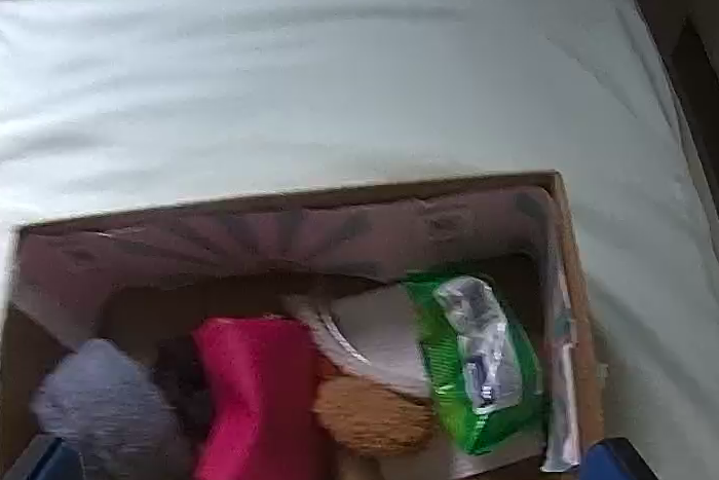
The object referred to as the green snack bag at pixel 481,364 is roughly 90 mm long.
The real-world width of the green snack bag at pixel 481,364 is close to 56 mm.
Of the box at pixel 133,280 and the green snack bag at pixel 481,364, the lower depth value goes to the green snack bag.
